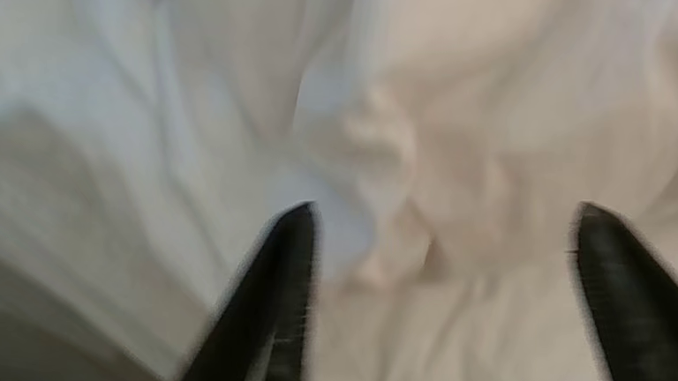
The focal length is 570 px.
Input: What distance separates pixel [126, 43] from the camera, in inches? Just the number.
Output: 9.2
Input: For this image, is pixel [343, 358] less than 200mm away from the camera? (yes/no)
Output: No
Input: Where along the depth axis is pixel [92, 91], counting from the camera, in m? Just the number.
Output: 0.234
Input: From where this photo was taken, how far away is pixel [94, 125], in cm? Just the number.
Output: 23.3
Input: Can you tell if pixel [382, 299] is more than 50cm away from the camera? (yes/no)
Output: No
